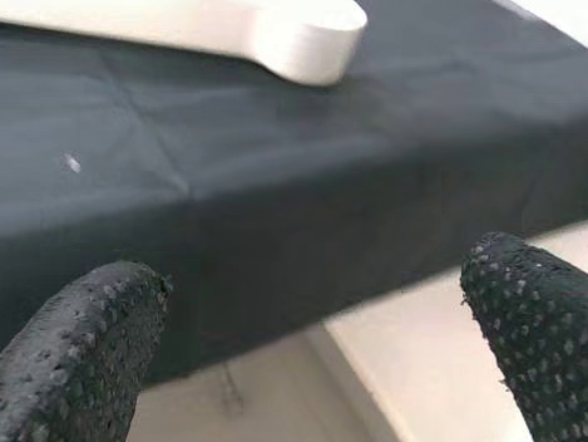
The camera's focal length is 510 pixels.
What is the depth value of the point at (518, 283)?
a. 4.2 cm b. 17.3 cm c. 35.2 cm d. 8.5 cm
d.

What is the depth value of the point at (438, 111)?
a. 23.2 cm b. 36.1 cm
b.

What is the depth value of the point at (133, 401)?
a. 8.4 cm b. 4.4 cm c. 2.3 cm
a.

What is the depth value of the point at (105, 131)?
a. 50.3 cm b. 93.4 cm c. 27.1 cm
c.

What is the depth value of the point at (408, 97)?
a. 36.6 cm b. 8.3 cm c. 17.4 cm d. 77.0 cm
a.

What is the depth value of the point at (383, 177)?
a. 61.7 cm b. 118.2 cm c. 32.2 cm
c.

